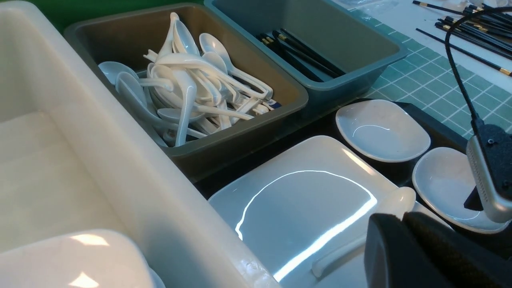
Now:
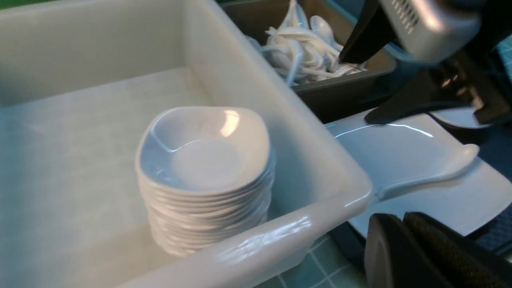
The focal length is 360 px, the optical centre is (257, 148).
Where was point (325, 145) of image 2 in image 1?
[243, 269]
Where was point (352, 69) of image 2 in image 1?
[258, 103]
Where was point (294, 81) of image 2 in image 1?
[189, 125]
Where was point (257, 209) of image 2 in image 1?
out of view
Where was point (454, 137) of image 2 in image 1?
[385, 177]
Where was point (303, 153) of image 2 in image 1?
[211, 272]
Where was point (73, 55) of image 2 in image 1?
out of view
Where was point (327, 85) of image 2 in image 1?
[234, 134]
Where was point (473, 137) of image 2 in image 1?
[402, 171]
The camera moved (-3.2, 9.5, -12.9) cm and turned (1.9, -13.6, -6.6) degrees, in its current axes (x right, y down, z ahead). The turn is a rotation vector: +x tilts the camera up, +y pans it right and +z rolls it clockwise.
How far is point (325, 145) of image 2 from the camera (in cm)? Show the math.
Same point in image 1: (243, 269)
Lens distortion: small
Corrected for the turn = (243, 269) rotated by (-1.9, 13.6, 6.6) degrees = (314, 287)
Shift in y = 287 - 145 = 142 px
Pixels from centre = 287 - 148 = 139 px
Depth = (focal length * move down - pixels from centre * move ahead) / shift = (360 * 9.5 - 139 * (-12.9)) / 142 = (3420 - (-1793.1)) / 142 = 5213.1 / 142 = 36.7 cm
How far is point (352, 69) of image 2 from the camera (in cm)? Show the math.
Same point in image 1: (258, 103)
Lens distortion: small
Corrected for the turn = (258, 103) rotated by (-1.9, 13.6, 6.6) degrees = (350, 119)
Shift in y = 119 - 69 = 50 px
Pixels from centre = 119 - 148 = -29 px
Depth = (focal length * move down - pixels from centre * move ahead) / shift = (360 * 9.5 - (-29) * (-12.9)) / 50 = (3420 - 374.1) / 50 = 3045.9 / 50 = 60.9 cm
